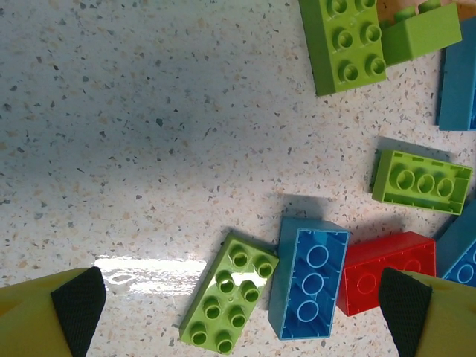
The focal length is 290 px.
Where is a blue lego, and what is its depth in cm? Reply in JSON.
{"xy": [313, 245], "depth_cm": 15.3}
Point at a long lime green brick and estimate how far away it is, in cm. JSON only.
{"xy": [228, 294], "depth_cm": 15.5}
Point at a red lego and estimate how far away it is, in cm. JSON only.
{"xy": [409, 251], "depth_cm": 17.1}
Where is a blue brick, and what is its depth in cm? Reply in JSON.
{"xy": [457, 245], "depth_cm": 18.7}
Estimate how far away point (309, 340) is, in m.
0.189
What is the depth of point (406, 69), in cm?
17.7
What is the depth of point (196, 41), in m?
0.145
